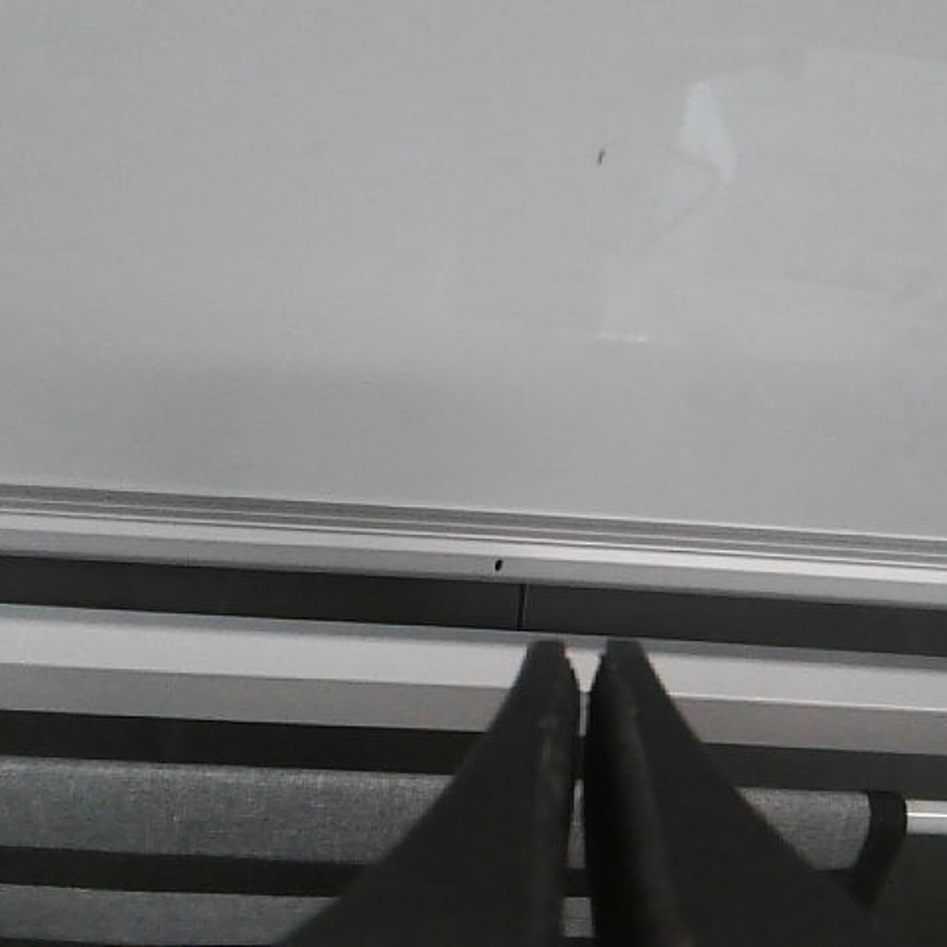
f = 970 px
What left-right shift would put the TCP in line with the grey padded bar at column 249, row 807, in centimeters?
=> Left: 9.0 centimeters
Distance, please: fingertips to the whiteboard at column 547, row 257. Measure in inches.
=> About 5.4 inches
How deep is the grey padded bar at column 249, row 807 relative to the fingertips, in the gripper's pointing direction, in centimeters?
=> About 12.0 centimeters
